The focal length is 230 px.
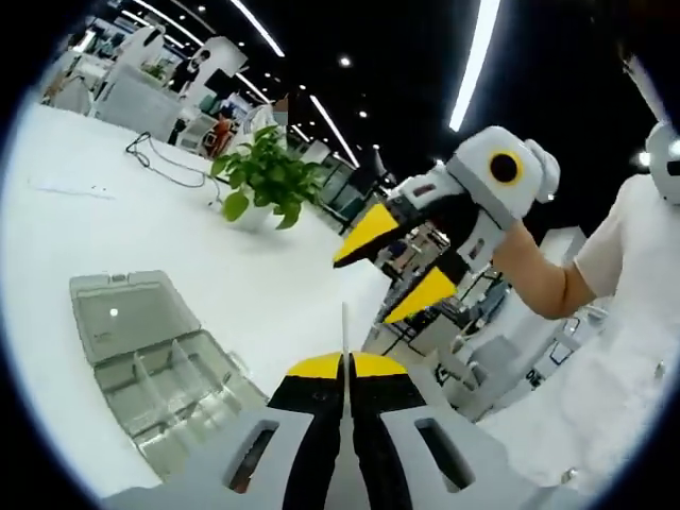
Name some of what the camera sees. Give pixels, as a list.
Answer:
- divider [344,325]

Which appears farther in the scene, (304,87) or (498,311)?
(304,87)

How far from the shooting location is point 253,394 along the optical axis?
0.197 meters

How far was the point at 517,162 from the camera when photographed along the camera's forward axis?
0.367 feet

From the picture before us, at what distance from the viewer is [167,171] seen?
0.537 meters

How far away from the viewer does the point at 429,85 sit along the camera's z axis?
225.5 centimetres

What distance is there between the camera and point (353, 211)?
209.4 centimetres

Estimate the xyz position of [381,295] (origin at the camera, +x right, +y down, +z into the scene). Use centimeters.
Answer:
(19.3, 21.6, 112.8)

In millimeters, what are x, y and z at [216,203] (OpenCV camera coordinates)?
(-431, -169, 651)

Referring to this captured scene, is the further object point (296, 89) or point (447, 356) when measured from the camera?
point (296, 89)

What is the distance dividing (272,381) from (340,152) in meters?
5.735

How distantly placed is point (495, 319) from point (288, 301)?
265.1 cm

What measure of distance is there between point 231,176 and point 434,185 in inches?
22.70

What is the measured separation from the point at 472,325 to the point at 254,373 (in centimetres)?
290.2

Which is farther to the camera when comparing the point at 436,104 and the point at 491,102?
the point at 436,104

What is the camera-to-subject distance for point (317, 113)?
4.485m

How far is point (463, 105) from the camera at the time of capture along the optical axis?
1.755 metres

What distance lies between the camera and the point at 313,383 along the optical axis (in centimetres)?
7.7
